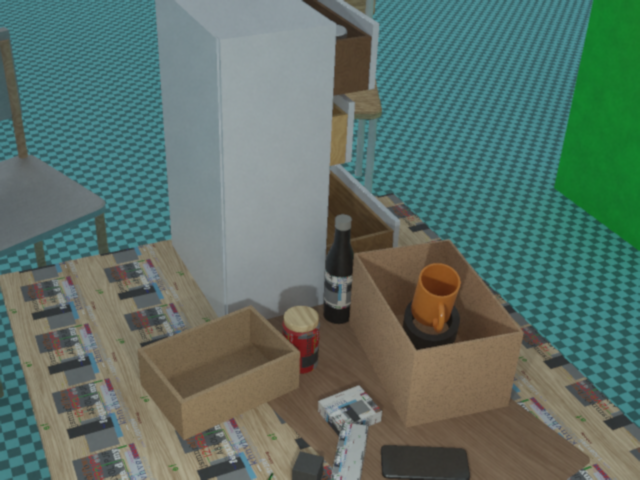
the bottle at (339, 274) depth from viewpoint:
1.68 m.
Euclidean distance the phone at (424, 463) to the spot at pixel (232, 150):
0.62 m.
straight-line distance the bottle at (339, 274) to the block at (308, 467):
0.43 m.
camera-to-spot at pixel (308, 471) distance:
1.37 m.
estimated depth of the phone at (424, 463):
1.43 m.
